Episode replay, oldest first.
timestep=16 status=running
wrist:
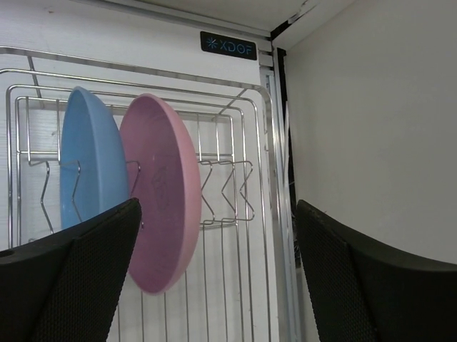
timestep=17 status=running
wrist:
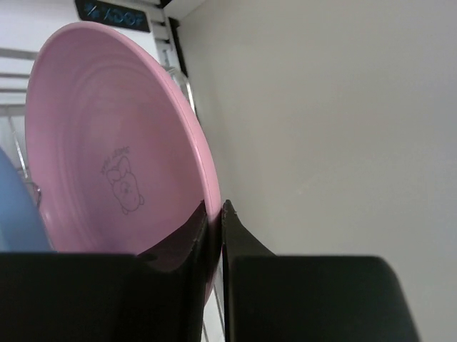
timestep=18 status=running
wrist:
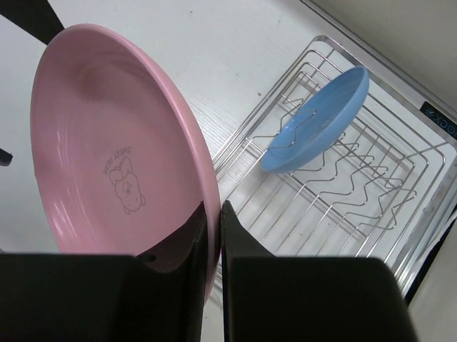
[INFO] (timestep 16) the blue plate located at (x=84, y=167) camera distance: 11 in
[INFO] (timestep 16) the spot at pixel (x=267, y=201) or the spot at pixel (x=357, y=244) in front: The spot at pixel (x=357, y=244)
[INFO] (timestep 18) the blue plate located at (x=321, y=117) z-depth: 16 in
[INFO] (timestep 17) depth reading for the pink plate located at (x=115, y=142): 8 in
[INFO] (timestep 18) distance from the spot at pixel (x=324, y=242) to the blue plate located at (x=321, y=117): 9 in
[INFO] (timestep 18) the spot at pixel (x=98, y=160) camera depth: 9 in
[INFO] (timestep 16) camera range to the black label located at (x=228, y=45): 19 in
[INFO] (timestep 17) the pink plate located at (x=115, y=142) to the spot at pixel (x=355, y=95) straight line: 12 in
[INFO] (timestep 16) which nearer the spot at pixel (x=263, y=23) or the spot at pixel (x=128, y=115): The spot at pixel (x=128, y=115)
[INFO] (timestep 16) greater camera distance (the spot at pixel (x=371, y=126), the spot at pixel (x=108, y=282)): The spot at pixel (x=371, y=126)
